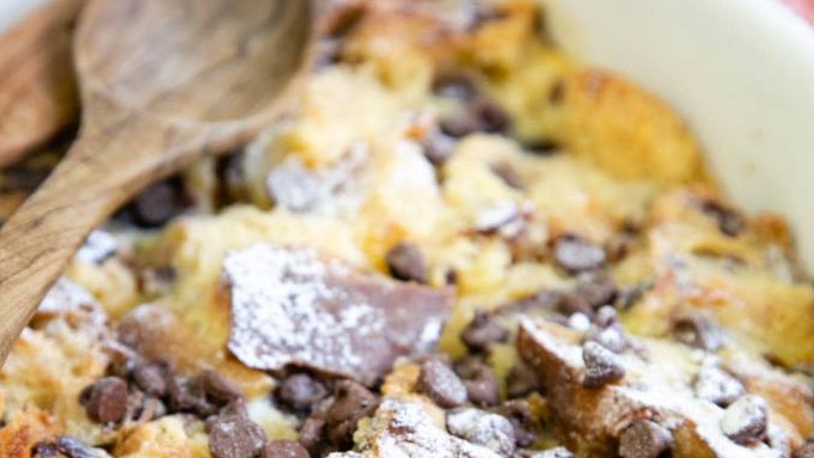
Which one is more in the foreground, the spot at column 395, row 364 or the spot at column 632, row 0?
=> the spot at column 395, row 364
how far away is the chocolate chunk at column 326, row 313 from the camera in this shot
=> 0.332 m
Report the depth value at the spot at column 732, row 146.
=> 0.372 m
What's the depth to the spot at column 801, row 212?
=> 0.356 m
Next, the distance between the chocolate chunk at column 326, row 313 and the spot at column 632, row 0.
=> 0.104 m
